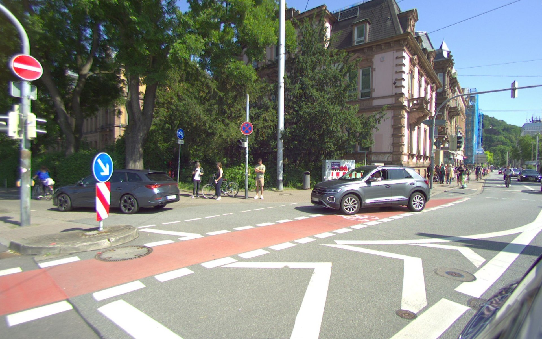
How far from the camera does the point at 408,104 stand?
2078cm

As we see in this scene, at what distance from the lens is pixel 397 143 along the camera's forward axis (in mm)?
19656

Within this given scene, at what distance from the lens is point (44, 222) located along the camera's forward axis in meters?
7.93

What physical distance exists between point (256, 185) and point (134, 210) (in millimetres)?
5759

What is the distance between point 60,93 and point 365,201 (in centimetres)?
2390

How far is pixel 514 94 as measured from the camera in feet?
52.0

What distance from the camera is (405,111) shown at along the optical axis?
64.5 ft

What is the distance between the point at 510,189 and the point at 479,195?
665 centimetres

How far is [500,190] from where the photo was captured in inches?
724

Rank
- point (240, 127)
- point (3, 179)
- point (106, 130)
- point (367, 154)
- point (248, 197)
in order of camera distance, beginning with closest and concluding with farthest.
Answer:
point (240, 127) < point (248, 197) < point (367, 154) < point (3, 179) < point (106, 130)

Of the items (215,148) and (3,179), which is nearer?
(215,148)

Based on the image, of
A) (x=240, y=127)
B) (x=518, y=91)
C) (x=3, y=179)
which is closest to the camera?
(x=240, y=127)

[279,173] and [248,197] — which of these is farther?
[279,173]

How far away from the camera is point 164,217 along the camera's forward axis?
8.76m

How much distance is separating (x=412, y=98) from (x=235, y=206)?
657 inches

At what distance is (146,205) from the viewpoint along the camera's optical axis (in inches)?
356

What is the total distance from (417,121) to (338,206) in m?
15.5

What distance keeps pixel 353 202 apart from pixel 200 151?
1024cm

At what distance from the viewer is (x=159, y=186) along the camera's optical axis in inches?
361

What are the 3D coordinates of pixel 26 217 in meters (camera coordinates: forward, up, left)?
(8.74, -1.55, 7.51)

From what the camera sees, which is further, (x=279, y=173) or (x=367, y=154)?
(x=367, y=154)

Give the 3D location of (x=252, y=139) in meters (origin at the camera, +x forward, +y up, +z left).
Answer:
(16.78, 1.56, 0.88)

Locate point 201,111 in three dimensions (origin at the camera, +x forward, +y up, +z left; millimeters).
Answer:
(15363, 2895, 3632)
